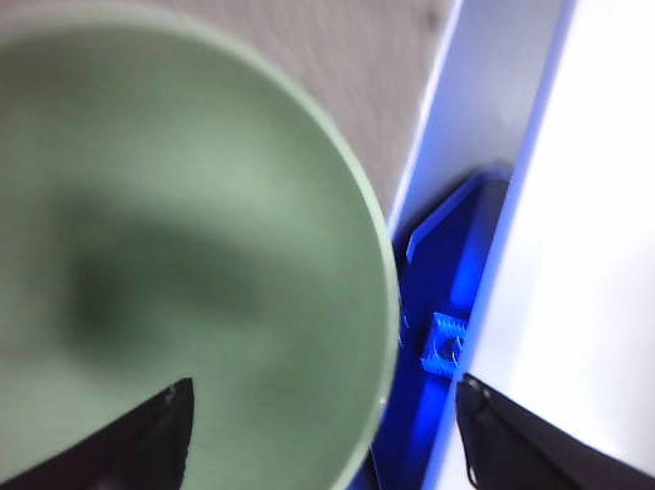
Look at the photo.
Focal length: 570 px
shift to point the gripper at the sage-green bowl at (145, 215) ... Left 0.065 m / up 0.021 m
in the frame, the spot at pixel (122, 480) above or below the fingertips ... Below
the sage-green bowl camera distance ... 0.206 m
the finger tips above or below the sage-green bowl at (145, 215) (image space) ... Below
